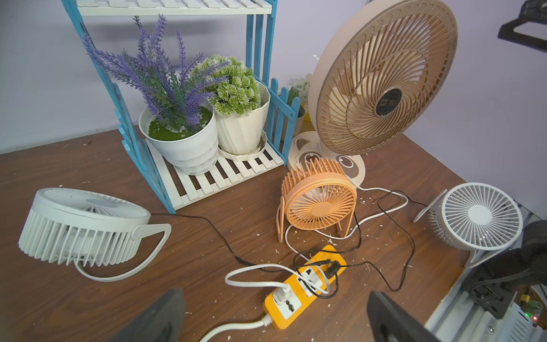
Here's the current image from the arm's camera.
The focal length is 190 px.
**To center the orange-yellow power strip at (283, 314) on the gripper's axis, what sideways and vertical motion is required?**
16 mm right / 207 mm down

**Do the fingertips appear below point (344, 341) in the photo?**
no

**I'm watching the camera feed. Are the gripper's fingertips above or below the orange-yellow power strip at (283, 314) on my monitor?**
above

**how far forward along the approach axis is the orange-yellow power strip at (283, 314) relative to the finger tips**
112 mm

